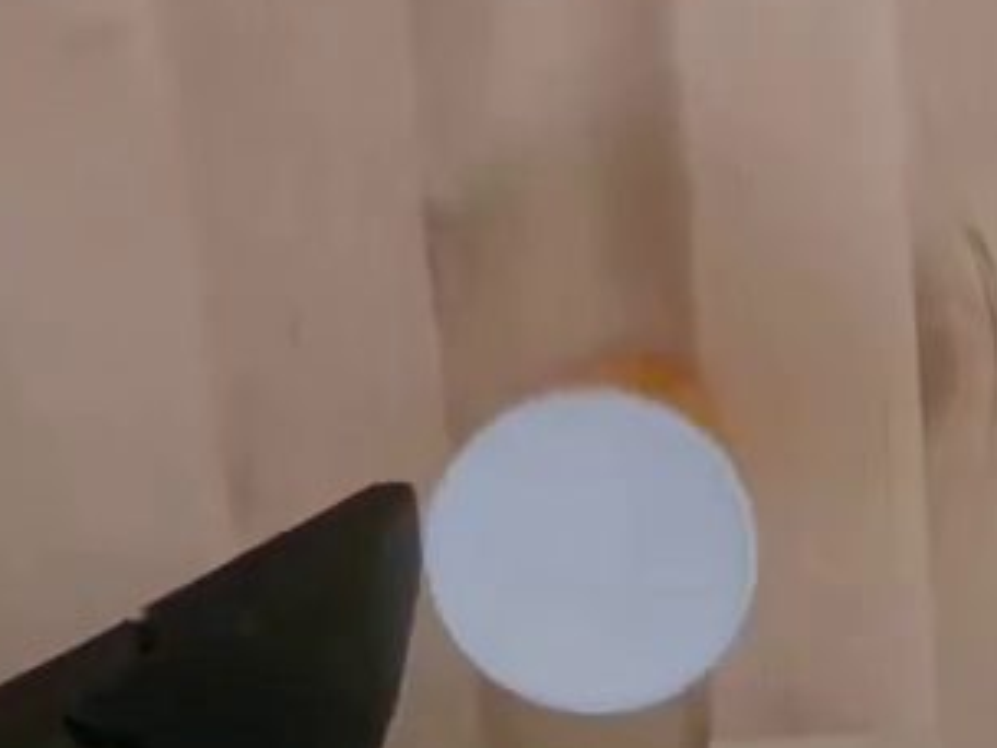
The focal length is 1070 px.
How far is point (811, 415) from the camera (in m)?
0.20
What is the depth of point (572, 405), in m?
0.14
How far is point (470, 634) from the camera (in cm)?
14.3
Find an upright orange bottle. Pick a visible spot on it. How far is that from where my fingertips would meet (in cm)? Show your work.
Where the fingertips would meet: at (749, 519), depth ≈ 10.9 cm
Upright orange bottle: at (585, 549), depth ≈ 14.3 cm
Ahead = object depth - fingertip depth = 14.3 - 10.9 = 3.4 cm
Right of the fingertips ≈ -1.9 cm
Down from the fingertips ≈ 1.0 cm
Straight-line distance = √(ahead² + right² + down²) = √(3.4² + (-1.9)² + 1.0²) = 4.0 cm
